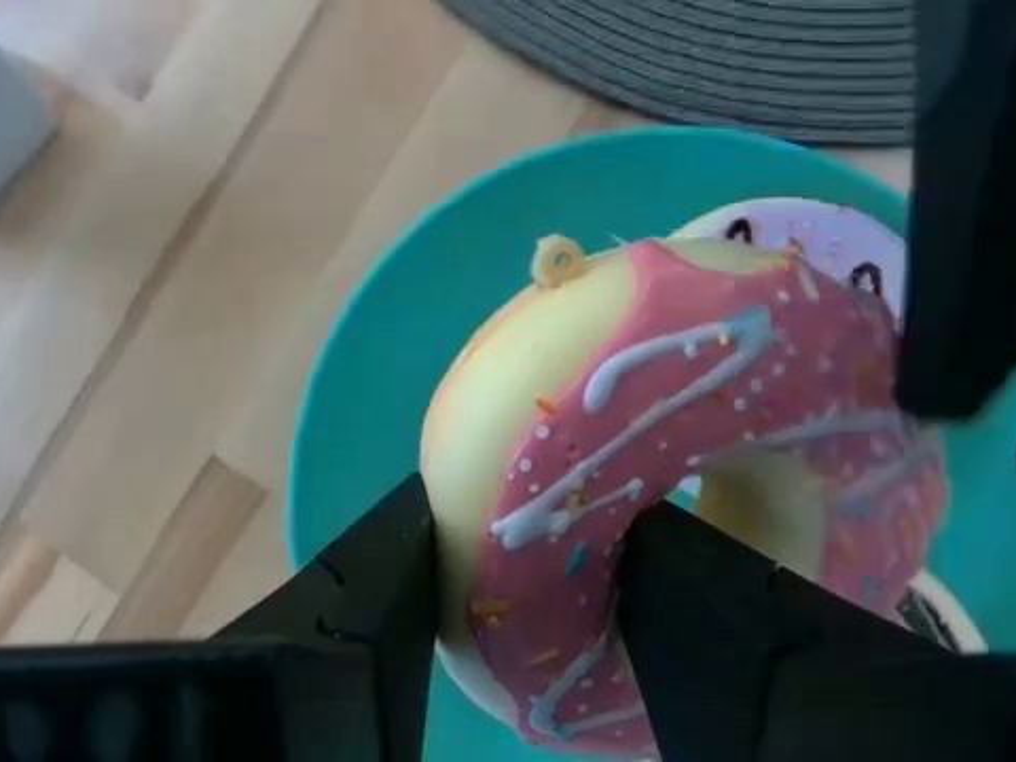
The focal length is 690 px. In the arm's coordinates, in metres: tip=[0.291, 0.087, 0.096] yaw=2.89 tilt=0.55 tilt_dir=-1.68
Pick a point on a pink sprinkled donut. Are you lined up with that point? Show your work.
Pink sprinkled donut: pixel (682, 358)
Spot straight below the gripper: (533, 509)
Offset right in the image: about 0.018 m
Offset up in the image: about 0.017 m
Image right, in the arm's axes = (cos(yaw), sin(yaw)) = (cos(2.89), sin(2.89)) = (-0.969, 0.249)
Image up, in the arm's axes = (-sin(yaw), cos(yaw)) = (-0.249, -0.969)
Move = offset right * image right + offset up * image up = 0.018 * (-0.969, 0.249) + 0.017 * (-0.249, -0.969) = (-0.022, -0.012) m
Goal = tip + move = (0.291, 0.087) + (-0.022, -0.012) = (0.269, 0.075) m
Distance to move = sqrt((-0.022)^2 + (-0.012)^2) = 0.025 m
Lined up (within 0.02 m)? 0.025 >= 0.02, so no
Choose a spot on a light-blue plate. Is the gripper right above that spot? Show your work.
Light-blue plate: pixel (621, 183)
Spot straight below the gripper: (533, 509)
Offset right in the image: about 0.026 m
Offset up in the image: about 0.091 m
Image right, in the arm's axes = (cos(yaw), sin(yaw)) = (cos(2.89), sin(2.89)) = (-0.969, 0.249)
Image up, in the arm's axes = (-sin(yaw), cos(yaw)) = (-0.249, -0.969)
Move = offset right * image right + offset up * image up = 0.026 * (-0.969, 0.249) + 0.091 * (-0.249, -0.969) = (-0.048, -0.082) m
Goal = tip + move = (0.291, 0.087) + (-0.048, -0.082) = (0.243, 0.005) m
Distance to move = sqrt((-0.048)^2 + (-0.082)^2) = 0.095 m
Lined up (within 0.02 m)? 0.095 >= 0.02, so no
